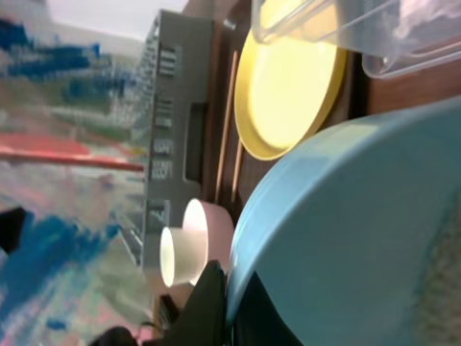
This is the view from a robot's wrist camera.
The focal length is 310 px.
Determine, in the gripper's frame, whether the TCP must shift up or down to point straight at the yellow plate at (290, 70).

up

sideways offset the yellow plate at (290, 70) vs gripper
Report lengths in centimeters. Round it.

7 cm right

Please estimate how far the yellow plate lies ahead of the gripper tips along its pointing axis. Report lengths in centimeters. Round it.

27 cm

